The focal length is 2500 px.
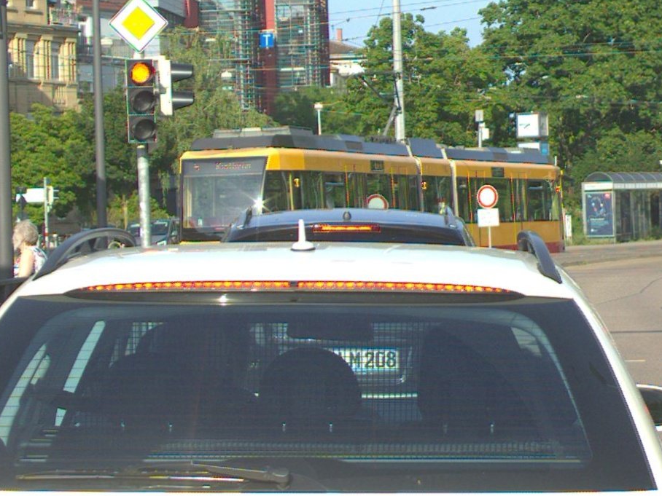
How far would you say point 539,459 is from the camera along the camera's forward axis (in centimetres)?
453

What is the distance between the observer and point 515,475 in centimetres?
452

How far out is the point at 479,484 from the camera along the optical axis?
177 inches

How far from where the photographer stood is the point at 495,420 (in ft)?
14.6

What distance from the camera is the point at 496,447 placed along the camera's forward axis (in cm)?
456

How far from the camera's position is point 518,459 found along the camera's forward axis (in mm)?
4503

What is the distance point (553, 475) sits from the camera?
4552 mm
